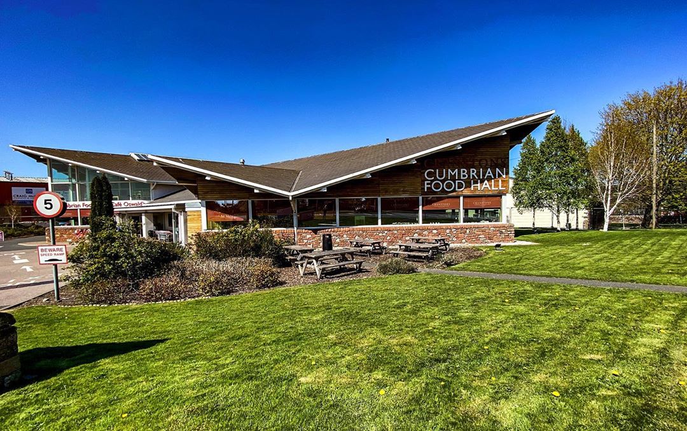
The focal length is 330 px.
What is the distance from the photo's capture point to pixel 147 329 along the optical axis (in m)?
5.53

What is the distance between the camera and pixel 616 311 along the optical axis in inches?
201

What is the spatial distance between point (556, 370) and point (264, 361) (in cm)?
323

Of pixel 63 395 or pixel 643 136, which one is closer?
pixel 63 395

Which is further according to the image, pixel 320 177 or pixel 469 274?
pixel 320 177

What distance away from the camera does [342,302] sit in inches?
259

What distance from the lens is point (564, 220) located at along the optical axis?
103 ft

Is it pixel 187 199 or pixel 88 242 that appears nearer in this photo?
pixel 88 242

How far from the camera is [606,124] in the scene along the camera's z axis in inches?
990

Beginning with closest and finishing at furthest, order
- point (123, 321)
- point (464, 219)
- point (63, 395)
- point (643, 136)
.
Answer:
1. point (63, 395)
2. point (123, 321)
3. point (464, 219)
4. point (643, 136)

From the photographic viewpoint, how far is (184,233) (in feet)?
58.7

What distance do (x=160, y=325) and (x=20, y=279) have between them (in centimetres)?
896

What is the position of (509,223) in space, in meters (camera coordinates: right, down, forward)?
(8.40, 0.40, 16.44)

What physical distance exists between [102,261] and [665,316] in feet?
38.2

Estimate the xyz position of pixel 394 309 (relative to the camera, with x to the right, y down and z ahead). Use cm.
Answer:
(91, 169, 582)

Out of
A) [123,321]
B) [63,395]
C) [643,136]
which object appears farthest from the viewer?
[643,136]

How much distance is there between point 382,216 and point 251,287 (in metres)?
9.38

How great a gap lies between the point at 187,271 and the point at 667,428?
31.6 feet

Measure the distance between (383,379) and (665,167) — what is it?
3126cm

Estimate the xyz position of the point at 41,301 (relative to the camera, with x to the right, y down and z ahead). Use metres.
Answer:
(-7.35, 2.09, 7.91)

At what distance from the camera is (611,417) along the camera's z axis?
2666mm

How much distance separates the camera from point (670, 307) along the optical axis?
521cm

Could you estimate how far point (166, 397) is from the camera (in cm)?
324
